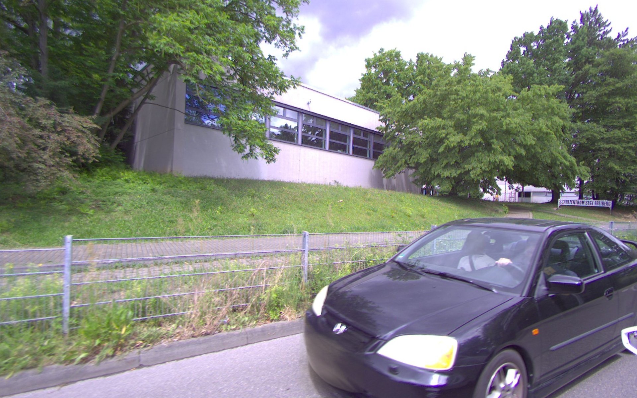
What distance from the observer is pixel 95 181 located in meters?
12.3

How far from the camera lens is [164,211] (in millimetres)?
10589

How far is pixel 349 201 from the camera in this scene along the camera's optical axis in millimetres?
16271

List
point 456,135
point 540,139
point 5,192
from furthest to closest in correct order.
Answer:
point 540,139, point 456,135, point 5,192

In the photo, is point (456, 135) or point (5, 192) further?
point (456, 135)

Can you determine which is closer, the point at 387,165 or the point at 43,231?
the point at 43,231

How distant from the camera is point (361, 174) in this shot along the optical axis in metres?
31.0

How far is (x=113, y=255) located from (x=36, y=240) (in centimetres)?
293

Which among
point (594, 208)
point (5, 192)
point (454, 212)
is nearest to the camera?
point (5, 192)

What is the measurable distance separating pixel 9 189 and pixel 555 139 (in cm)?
3264

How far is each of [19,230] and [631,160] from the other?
40.2 metres

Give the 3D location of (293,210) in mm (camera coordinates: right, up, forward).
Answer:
(-1137, -353, 13503)

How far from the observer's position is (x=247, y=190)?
1440 centimetres

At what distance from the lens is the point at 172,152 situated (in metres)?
18.8

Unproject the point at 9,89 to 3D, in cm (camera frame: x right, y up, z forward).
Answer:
(-859, 298, 902)

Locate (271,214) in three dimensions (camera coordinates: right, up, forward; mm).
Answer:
(-1885, -478, 12520)

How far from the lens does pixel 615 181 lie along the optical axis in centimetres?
2929

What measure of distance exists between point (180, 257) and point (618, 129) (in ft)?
115

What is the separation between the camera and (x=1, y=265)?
217 inches

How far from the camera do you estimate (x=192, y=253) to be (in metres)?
7.17

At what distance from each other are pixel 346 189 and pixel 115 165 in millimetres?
11729

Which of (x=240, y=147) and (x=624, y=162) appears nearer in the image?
(x=240, y=147)

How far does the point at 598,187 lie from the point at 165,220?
38.3m
